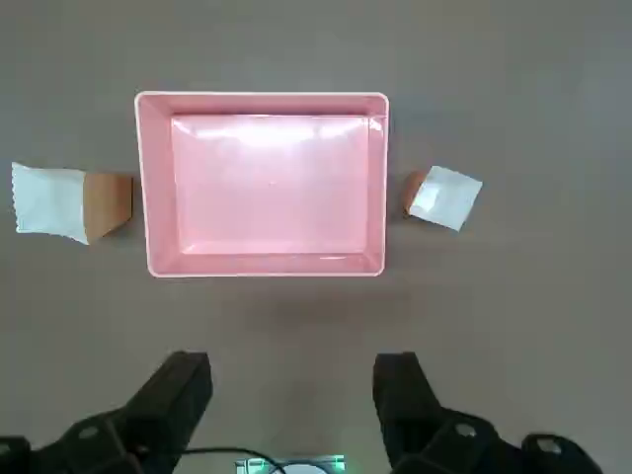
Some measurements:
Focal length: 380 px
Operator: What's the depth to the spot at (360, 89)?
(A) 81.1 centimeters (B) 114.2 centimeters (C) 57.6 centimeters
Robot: (C) 57.6 centimeters
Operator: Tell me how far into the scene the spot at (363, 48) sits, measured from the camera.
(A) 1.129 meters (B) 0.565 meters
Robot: (B) 0.565 meters
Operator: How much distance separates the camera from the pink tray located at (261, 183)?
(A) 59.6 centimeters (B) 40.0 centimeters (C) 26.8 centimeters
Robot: (A) 59.6 centimeters
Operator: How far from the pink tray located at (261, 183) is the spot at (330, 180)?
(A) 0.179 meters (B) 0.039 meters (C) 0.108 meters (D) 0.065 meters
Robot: (C) 0.108 meters
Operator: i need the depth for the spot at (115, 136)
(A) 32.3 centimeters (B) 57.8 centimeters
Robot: (B) 57.8 centimeters
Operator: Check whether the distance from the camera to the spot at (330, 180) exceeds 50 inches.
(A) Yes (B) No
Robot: (B) No
